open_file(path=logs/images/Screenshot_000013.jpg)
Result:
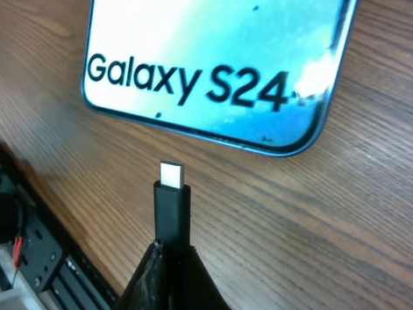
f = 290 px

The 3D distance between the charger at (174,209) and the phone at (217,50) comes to 4.6cm.
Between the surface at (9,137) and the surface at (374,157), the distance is 46.5cm.
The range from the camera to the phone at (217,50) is 6.9cm.
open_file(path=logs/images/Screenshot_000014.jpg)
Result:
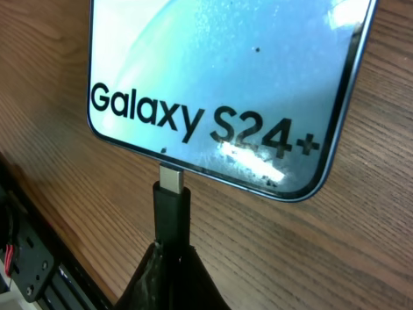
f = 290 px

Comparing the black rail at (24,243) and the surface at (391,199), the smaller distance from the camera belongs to the surface at (391,199).
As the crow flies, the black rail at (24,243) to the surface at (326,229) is 32.2cm.
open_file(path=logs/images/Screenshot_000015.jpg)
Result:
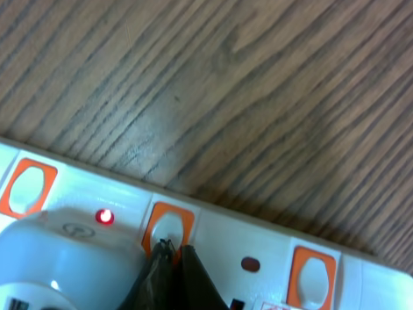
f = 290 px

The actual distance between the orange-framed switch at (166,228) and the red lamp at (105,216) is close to 2.3cm.
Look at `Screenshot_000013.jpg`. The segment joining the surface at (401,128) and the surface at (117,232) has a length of 27.4cm.
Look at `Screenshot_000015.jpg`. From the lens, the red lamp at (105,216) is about 10.1cm away.
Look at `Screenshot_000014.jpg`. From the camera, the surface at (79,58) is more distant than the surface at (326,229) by 11.9cm.
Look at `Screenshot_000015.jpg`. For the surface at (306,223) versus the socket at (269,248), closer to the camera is the socket at (269,248).
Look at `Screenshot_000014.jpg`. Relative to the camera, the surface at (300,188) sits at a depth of 6.5cm.
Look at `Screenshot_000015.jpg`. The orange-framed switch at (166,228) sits 10.3cm from the camera.
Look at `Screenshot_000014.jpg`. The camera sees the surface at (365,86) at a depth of 21.9cm.
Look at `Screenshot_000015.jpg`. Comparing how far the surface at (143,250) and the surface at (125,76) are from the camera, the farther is the surface at (125,76).
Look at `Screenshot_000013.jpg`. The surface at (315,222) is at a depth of 23.1cm.
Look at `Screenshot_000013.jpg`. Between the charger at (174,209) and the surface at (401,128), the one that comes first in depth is the charger at (174,209).
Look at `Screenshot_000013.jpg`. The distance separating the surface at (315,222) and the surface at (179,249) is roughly 17.4cm.
